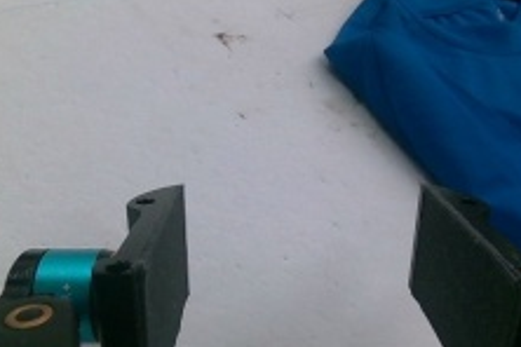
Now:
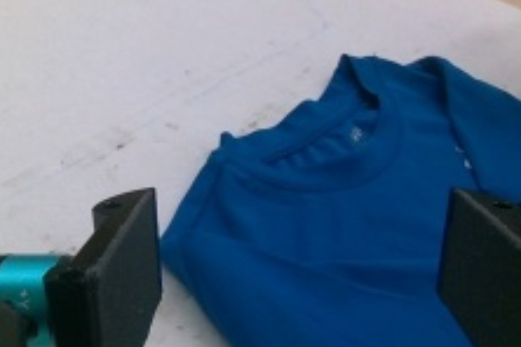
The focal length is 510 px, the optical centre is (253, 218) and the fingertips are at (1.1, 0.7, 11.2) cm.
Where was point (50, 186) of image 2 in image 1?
out of view
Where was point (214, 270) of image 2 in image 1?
[404, 69]
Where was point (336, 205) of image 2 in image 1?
[488, 65]
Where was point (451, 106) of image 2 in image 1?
out of view
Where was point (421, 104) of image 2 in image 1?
out of view
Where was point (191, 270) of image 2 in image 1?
[379, 64]
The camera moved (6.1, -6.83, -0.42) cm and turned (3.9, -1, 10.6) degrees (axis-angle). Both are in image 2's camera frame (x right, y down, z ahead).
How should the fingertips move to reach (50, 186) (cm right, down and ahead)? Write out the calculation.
Match in image 1: out of view, so can't triangulate
Depth by eye ≈ 23.0 cm
Right of the camera = (x − centre x) × depth ÷ focal length = (50 − 253) × 23.0 ÷ 510 = -9.2 cm
Down from the camera = (y − centre y) × depth ÷ focal length = (186 − 218) × 23.0 ÷ 510 = -1.4 cm
Offset = (right, down, depth) − fingertips = (-9.2, -1.4, 23.0) − (1.1, 0.7, 11.2) = (-10.3, -2.1, 11.8) cm
Between the fingers? no
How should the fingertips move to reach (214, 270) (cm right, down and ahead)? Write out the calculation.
Match in image 1: (404, 69)
Lens distortion: small
Corrected for the turn = (404, 69) rotated by (-3.9, 1, -10.6) degrees = (384, 80)
Shift in y = 80 − 270 = -190 px
Pixels from centre = 80 − 218 = -138 px
Depth = (focal length × move down − pixels from centre × move ahead) ÷ shift = (510 × (-6.83) − (-138) × (-0.42)) ÷ (-190) = (-3483.3 − 57.96) ÷ (-190) = -3541.26 ÷ (-190) = 18.6 cm
Right of the camera = (x − centre x) × depth ÷ focal length = (214 − 253) × 18.6 ÷ 510 = -1.4 cm
Down from the camera = (y − centre y) × depth ÷ focal length = (270 − 218) × 18.6 ÷ 510 = 1.9 cm
Offset = (right, down, depth) − fingertips = (-1.4, 1.9, 18.6) − (1.1, 0.7, 11.2) = (-2.5, 1.2, 7.4) cm
Between the fingers? no
